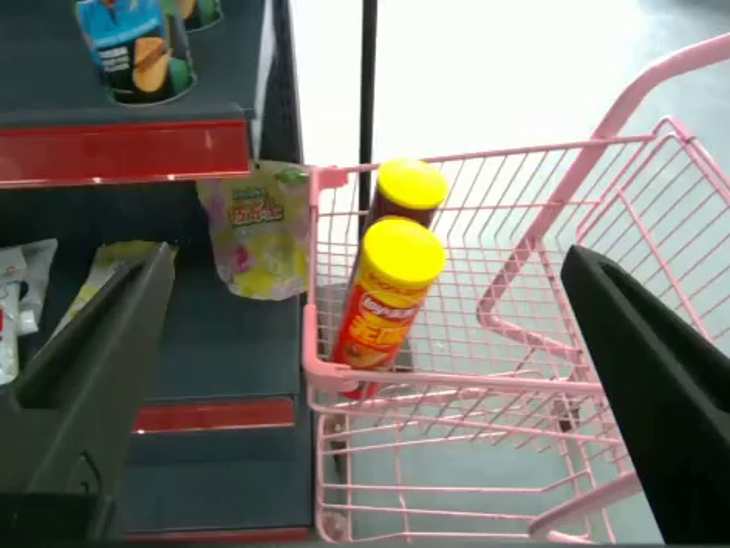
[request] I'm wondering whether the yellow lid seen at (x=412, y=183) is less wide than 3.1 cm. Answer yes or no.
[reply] No.
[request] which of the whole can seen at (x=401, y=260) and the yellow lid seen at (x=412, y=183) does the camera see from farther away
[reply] The yellow lid.
